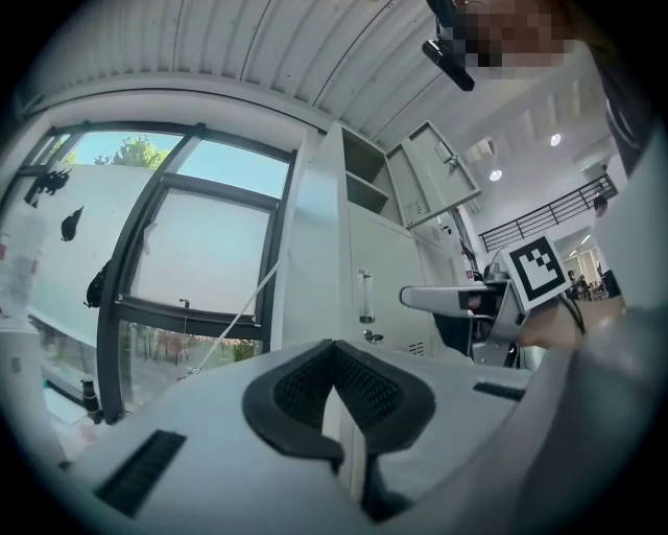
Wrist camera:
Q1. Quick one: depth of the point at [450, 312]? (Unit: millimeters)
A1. Maybe 143 millimeters.

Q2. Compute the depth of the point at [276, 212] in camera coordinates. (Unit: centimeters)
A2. Roughly 103.7 centimeters from the viewpoint.

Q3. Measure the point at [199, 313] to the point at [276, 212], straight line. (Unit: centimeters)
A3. roughly 77.9 centimeters

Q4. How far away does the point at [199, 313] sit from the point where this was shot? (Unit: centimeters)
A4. The point at [199, 313] sits about 64.6 centimeters away.

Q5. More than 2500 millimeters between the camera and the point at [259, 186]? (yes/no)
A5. no

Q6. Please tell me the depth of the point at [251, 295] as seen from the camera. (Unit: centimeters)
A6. About 85.2 centimeters from the camera.

